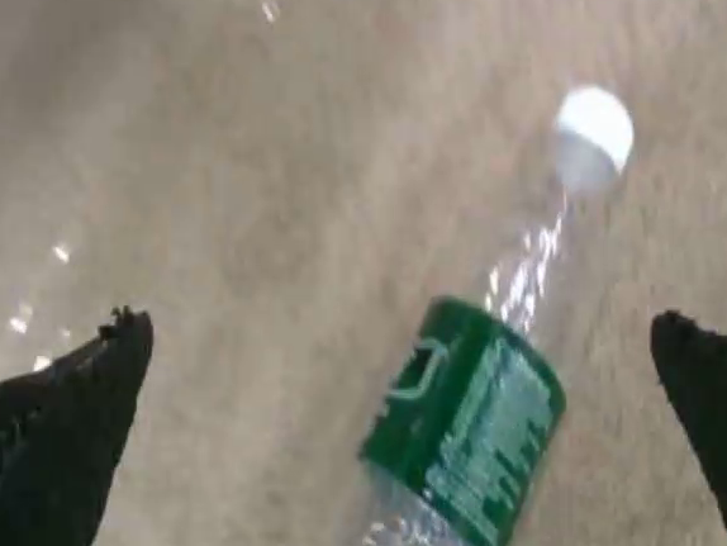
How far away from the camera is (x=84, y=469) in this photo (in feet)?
0.311

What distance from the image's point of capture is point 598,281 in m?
0.281

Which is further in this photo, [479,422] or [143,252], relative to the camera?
[143,252]

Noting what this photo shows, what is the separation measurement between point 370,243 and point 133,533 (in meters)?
0.153

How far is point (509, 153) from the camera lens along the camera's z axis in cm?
30.7

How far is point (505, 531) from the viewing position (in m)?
0.212

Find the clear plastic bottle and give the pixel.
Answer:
(466, 413)

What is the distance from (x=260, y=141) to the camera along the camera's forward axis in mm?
333

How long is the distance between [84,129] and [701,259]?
324 millimetres

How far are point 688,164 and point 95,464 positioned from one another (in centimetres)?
28.1

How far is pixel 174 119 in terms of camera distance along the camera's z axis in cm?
34.6

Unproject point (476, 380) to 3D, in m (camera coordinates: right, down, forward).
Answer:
(0.040, 0.028, 0.215)

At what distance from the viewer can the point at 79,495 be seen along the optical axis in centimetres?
9.3

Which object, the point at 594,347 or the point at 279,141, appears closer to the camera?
the point at 594,347

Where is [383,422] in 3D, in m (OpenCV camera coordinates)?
(0.007, 0.041, 0.224)

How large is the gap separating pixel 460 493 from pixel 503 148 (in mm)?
149

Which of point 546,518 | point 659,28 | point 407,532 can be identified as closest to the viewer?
point 407,532

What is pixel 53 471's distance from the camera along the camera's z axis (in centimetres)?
8.7
